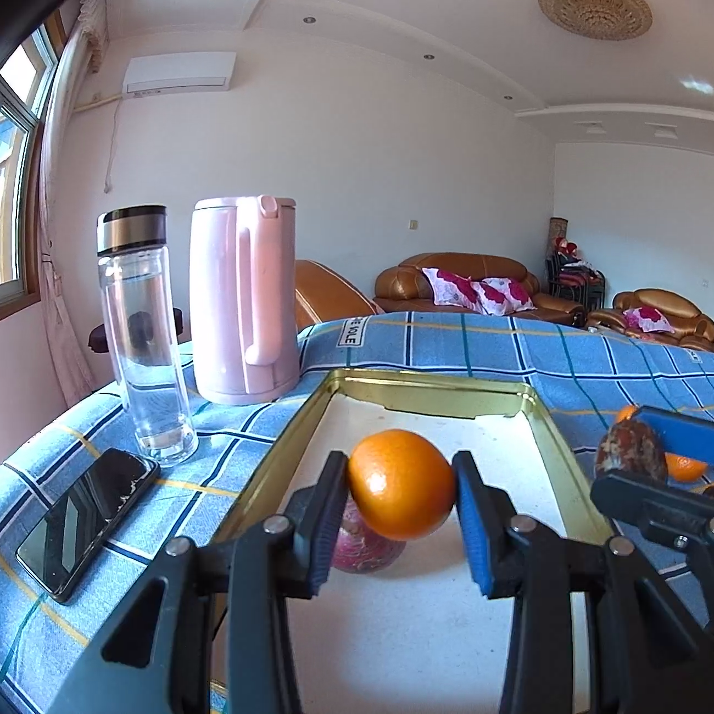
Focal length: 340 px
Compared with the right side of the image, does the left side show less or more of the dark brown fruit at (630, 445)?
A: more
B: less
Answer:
B
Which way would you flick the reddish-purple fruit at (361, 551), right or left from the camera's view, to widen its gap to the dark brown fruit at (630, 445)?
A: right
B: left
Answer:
B
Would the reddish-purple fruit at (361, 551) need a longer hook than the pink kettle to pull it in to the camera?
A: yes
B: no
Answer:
B
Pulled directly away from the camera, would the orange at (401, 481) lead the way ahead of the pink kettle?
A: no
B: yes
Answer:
A
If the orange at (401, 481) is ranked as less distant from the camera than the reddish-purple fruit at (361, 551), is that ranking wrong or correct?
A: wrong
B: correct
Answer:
B
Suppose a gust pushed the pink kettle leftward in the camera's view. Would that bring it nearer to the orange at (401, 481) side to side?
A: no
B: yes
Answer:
A
